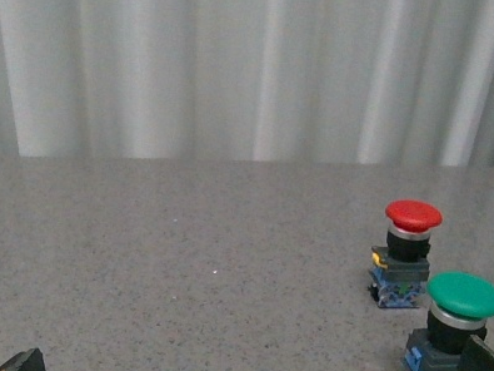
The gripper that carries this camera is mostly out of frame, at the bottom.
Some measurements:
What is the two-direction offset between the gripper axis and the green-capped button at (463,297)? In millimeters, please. right: 132 mm, down: 81 mm
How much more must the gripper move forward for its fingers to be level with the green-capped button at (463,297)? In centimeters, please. 13.8 cm
